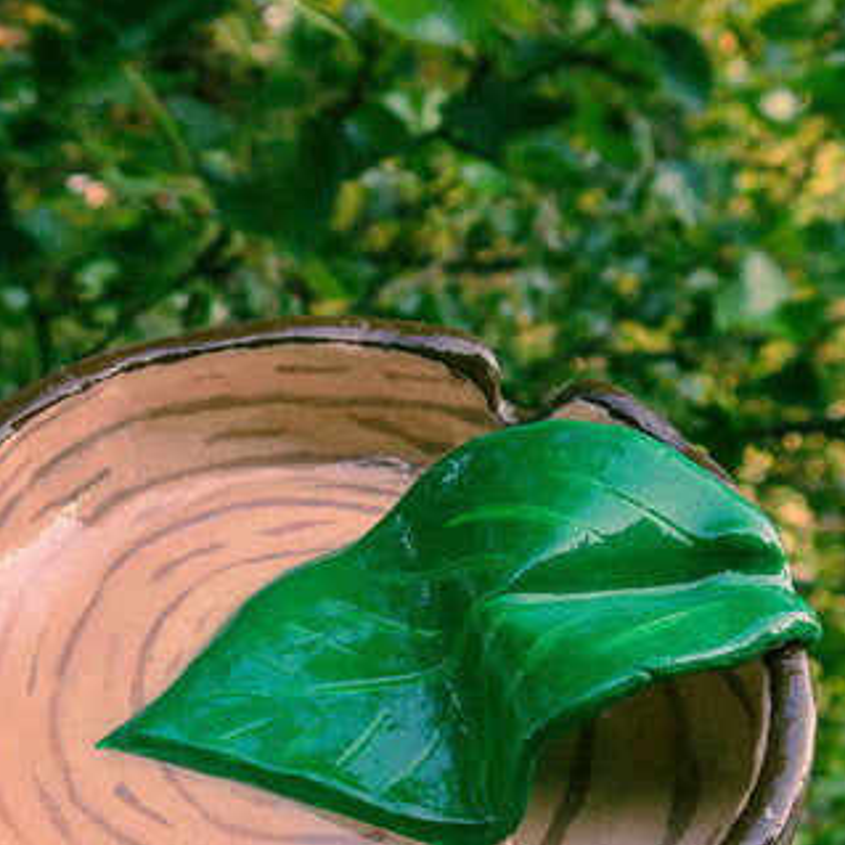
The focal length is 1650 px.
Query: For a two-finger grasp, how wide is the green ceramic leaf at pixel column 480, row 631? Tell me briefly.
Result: It's about 4.4 centimetres across.
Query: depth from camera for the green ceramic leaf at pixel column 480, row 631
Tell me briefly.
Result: I'd estimate 20.9 centimetres.
